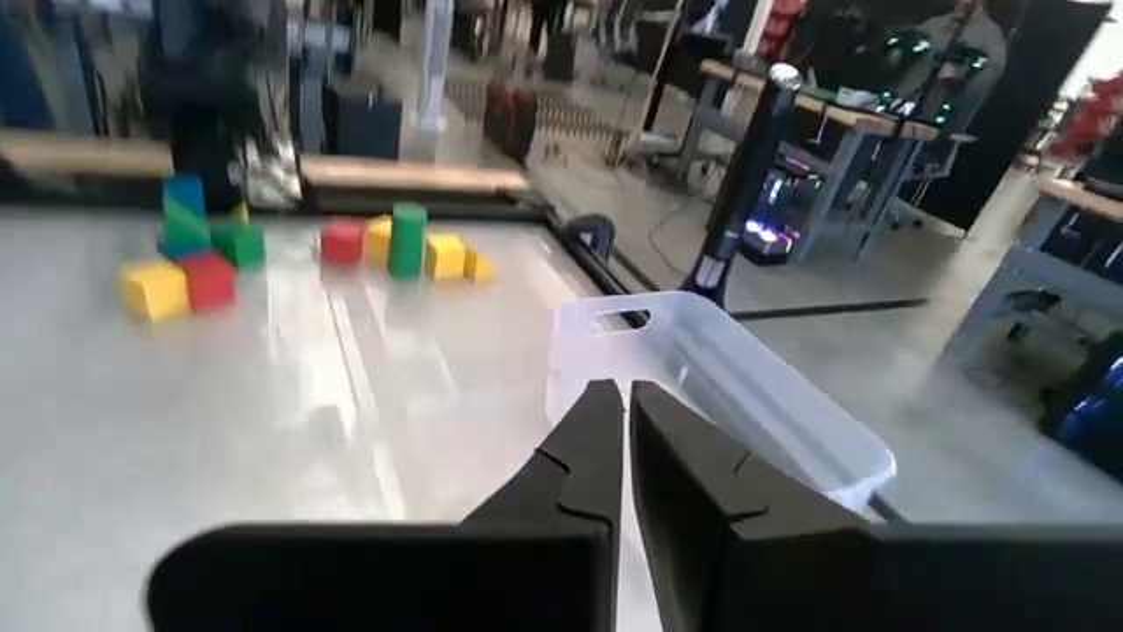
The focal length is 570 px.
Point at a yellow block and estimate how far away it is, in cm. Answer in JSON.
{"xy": [376, 236], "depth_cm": 55.1}
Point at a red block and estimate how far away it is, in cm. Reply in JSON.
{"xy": [213, 274], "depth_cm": 43.9}
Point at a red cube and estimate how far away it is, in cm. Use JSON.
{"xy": [341, 236], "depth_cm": 52.8}
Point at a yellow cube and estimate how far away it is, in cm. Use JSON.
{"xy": [153, 281], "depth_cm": 40.9}
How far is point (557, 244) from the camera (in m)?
0.684
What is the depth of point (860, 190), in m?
3.369
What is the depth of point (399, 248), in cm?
52.9
